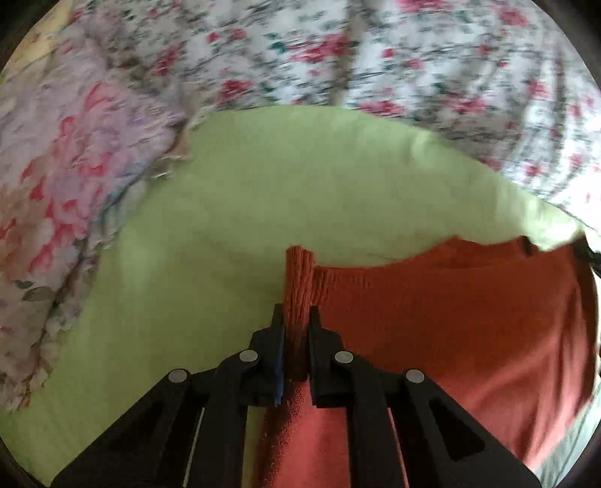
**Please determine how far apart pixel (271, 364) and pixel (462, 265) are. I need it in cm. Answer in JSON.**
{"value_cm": 16.9}

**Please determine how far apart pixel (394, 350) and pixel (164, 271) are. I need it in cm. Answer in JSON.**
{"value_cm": 16.9}

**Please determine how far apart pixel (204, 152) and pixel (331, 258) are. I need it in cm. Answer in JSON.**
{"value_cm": 15.4}

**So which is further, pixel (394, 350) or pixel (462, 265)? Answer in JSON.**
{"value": "pixel (462, 265)"}

